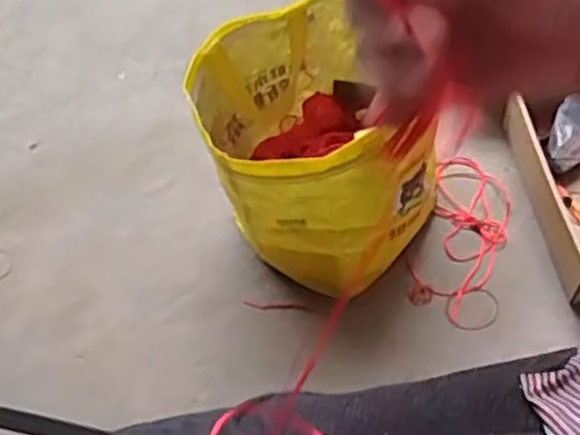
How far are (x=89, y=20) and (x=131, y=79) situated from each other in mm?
132

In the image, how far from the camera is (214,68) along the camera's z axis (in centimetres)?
74.3

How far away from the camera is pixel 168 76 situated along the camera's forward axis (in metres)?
1.04

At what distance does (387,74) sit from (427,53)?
0.02m

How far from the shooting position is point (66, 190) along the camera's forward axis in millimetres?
938

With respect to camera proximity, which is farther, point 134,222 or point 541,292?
point 134,222

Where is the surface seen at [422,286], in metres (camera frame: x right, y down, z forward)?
(0.149, 0.078, 0.835)

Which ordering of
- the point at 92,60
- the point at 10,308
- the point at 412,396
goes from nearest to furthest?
the point at 412,396, the point at 10,308, the point at 92,60

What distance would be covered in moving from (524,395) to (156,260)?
1.888ft

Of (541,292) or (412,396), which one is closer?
(412,396)

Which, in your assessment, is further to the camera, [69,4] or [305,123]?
[69,4]

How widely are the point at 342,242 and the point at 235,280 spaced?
0.488 ft

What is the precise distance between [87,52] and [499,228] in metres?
0.60

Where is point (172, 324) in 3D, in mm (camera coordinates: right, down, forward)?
(-127, 118, 841)

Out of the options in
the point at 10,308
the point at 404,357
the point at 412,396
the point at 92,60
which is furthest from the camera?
the point at 92,60

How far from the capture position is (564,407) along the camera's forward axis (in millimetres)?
365

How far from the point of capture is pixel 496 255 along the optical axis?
33.52 inches

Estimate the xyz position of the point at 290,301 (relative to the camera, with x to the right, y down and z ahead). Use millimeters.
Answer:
(1, 94, 844)

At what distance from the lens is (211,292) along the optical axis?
85.1 centimetres

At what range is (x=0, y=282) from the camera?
0.90 meters

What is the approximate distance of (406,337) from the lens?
0.81m

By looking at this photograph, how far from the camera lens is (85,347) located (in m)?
0.85

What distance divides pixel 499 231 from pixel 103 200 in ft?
1.56
